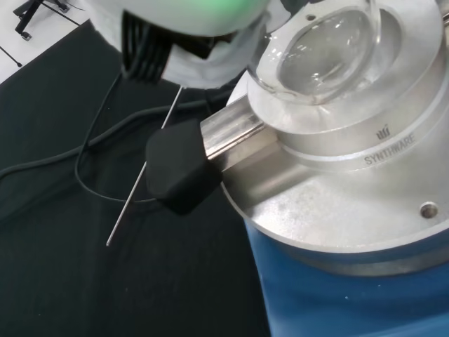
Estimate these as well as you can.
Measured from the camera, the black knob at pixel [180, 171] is 18.8cm away.
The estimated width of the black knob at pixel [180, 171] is 3.1cm.
